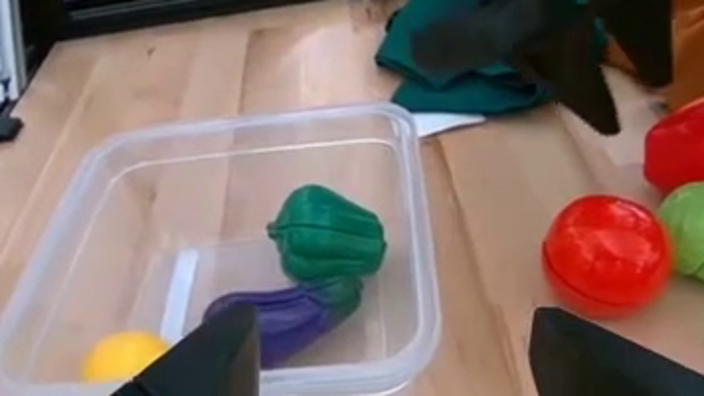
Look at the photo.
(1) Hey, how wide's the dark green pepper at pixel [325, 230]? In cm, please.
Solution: 5.5 cm or so.
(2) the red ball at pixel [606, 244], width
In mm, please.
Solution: The red ball at pixel [606, 244]: about 53 mm.
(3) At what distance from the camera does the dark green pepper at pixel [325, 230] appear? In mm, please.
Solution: Maybe 298 mm.
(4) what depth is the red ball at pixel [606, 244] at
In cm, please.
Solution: Close to 27.3 cm.
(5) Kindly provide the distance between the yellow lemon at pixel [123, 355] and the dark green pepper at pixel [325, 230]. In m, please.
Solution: Around 0.103 m, point to point.
